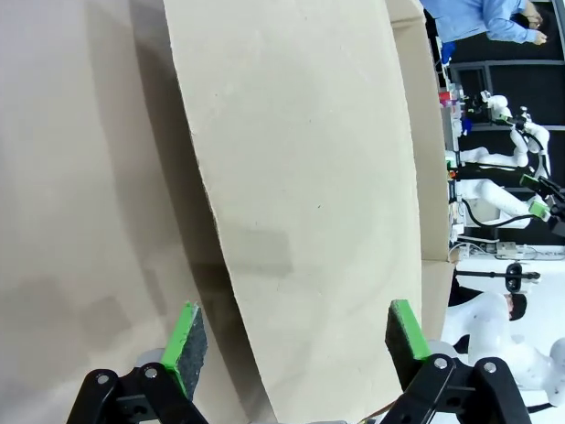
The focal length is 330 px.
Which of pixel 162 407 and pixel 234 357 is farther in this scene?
pixel 234 357

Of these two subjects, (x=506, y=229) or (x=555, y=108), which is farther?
(x=506, y=229)

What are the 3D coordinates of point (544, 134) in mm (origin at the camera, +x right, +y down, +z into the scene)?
(1540, -467, 1477)

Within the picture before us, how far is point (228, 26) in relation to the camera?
138 mm

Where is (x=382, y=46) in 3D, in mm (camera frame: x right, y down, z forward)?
(59, -98, 173)

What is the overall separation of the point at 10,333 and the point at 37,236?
0.139ft

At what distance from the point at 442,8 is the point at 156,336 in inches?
85.53

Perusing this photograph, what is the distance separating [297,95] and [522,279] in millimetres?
1954

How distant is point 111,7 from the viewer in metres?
0.130

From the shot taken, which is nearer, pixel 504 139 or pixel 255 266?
pixel 255 266

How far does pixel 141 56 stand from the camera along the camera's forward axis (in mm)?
149

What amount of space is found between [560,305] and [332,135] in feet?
14.260

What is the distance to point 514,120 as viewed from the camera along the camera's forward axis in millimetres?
1678

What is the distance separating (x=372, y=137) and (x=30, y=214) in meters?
0.174

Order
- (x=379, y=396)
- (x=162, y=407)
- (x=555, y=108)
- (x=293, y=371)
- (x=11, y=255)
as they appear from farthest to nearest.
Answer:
(x=555, y=108) → (x=379, y=396) → (x=293, y=371) → (x=11, y=255) → (x=162, y=407)

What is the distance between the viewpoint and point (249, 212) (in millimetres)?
158

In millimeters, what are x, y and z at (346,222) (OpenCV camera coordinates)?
(36, 6, 183)

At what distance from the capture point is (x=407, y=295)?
21.8 centimetres

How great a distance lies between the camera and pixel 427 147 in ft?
1.394

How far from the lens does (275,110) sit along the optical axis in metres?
0.155

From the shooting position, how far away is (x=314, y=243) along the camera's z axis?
176 mm

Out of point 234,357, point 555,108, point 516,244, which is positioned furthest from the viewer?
point 516,244

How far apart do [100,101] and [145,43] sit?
4.4 centimetres
